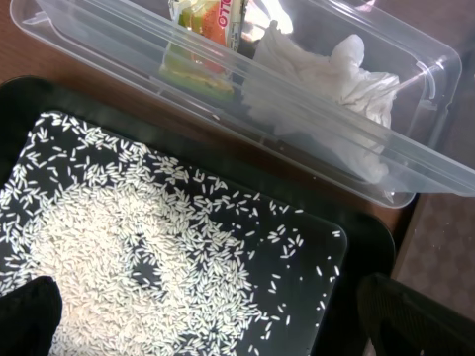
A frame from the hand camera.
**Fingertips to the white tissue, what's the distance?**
The fingertips are 7 inches from the white tissue.

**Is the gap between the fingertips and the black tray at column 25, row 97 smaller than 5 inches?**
Nope

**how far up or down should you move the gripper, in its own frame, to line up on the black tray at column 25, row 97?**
Go 1 inch up.

